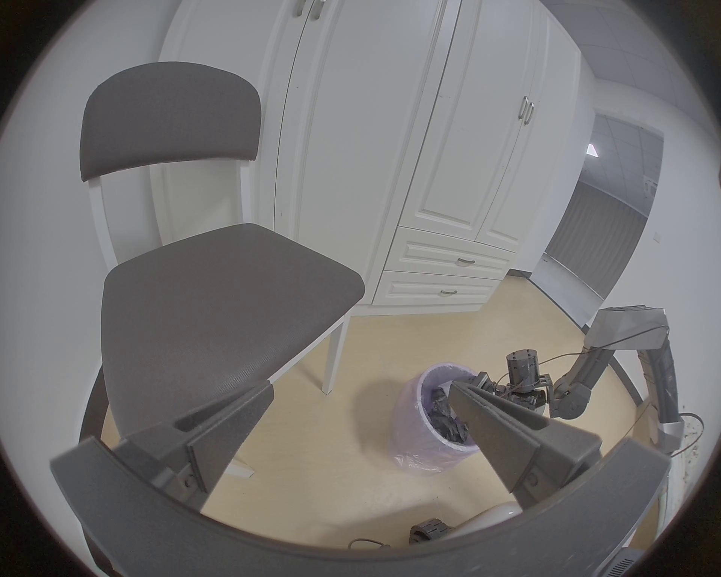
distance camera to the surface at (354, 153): 472 mm
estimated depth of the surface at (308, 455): 411 mm
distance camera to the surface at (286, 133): 397 mm
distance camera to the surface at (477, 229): 738 mm
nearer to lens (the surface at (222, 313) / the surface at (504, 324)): the surface at (222, 313)
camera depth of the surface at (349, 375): 646 mm
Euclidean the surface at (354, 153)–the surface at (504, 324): 1331 mm
